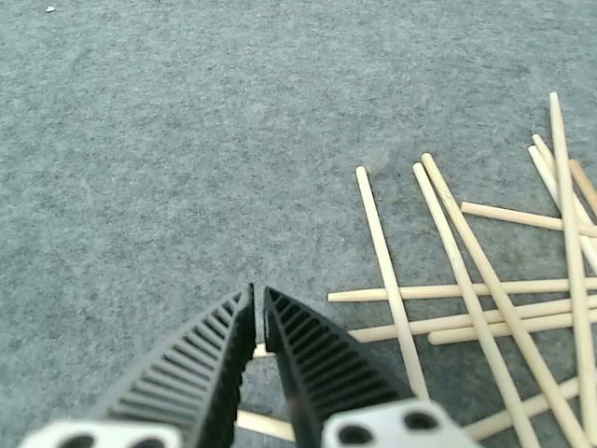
[INFO] camera range gap point [535, 87] over point [64, 218]: 3.4 cm
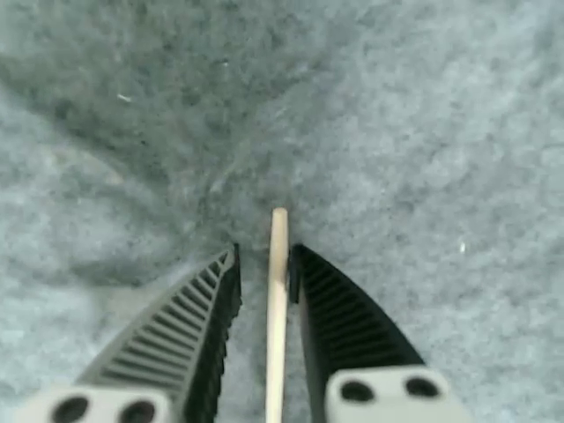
[INFO] camera range gap point [109, 263] over point [184, 89]: 2.1 cm
